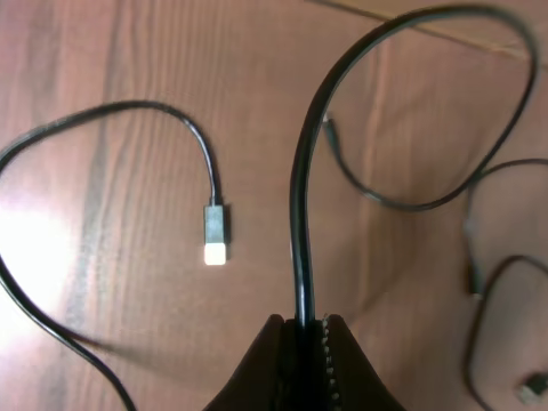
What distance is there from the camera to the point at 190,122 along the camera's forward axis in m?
0.265

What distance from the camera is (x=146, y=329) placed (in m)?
0.254

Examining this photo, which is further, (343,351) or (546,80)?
(546,80)

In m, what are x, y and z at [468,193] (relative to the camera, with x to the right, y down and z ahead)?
(0.173, -0.011, 0.315)

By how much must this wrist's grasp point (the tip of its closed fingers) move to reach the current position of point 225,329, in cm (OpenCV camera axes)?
(-4.1, 5.3, 17.0)

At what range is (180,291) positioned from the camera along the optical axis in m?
0.260

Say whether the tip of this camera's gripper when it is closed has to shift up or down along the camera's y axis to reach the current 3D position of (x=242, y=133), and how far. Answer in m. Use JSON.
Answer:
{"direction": "up", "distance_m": 0.087}

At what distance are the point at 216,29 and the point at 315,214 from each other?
15.4cm

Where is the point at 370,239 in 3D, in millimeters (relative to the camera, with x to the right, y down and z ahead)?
(78, 27, 292)

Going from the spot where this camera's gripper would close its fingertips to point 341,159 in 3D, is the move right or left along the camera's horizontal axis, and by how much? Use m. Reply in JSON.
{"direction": "right", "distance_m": 0.046}

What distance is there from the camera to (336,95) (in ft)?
0.954

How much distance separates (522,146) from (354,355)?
351 mm

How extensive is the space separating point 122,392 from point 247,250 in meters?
0.121

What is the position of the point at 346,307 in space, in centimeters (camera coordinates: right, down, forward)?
(5.7, 8.0, 28.5)

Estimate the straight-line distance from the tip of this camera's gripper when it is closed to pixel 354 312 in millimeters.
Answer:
206

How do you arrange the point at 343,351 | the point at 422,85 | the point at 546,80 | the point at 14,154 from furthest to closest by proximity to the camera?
the point at 546,80 > the point at 422,85 > the point at 14,154 > the point at 343,351

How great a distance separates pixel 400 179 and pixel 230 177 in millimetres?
139

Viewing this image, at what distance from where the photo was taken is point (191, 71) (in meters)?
0.268

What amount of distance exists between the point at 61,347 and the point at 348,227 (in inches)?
8.27

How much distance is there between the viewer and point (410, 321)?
29.6 centimetres

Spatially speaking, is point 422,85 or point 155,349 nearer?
point 155,349

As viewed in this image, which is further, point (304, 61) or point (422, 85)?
point (422, 85)

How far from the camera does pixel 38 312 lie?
0.241 metres

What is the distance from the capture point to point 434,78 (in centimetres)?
31.2

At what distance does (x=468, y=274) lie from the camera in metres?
0.311

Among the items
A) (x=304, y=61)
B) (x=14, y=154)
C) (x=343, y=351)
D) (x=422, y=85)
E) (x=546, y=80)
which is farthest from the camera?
(x=546, y=80)
